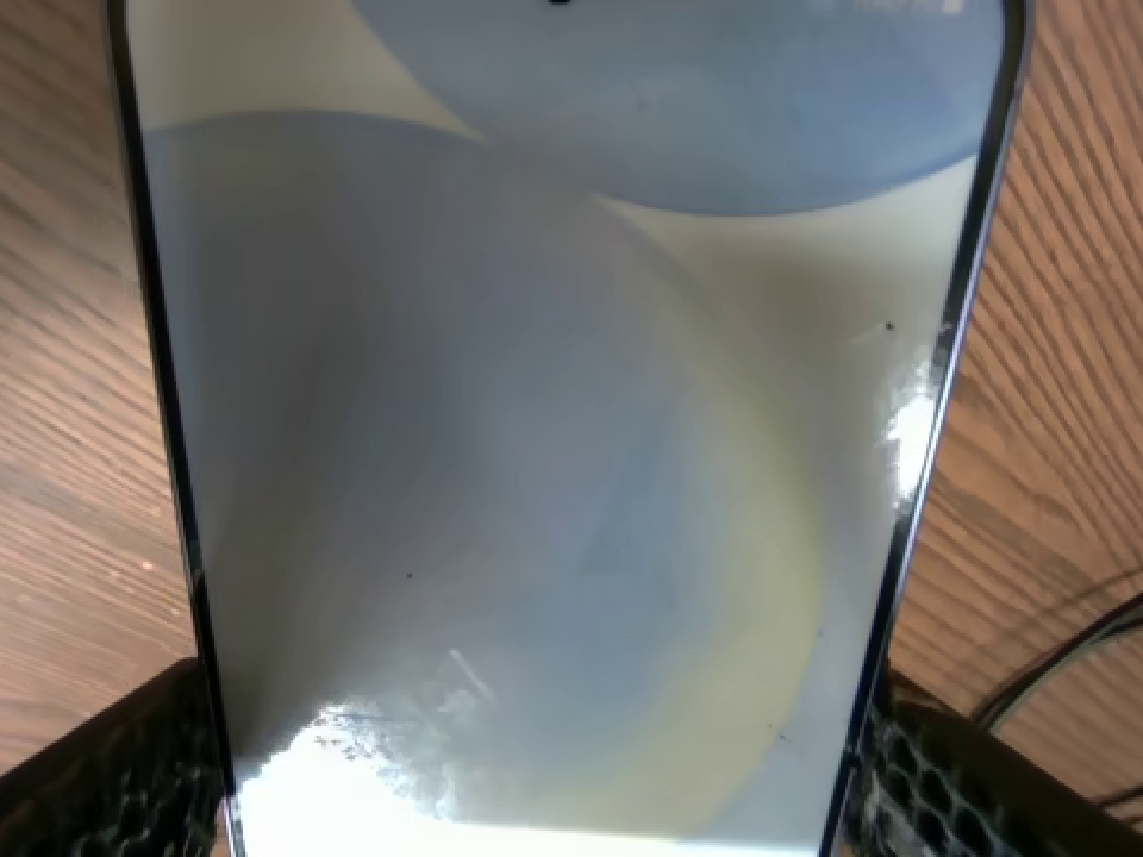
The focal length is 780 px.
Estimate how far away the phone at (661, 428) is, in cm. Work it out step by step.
Physical size: about 7.3 cm
Edge pixels: (170, 428), (941, 428)
Size in pixels = 941 - 170 = 771 px
Distance from the camera = focal length * physical size / size in pixels = 780 * 7.3 / 771 = 7.4 cm
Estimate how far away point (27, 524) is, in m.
0.208
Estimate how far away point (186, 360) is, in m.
0.071
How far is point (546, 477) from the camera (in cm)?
7.3
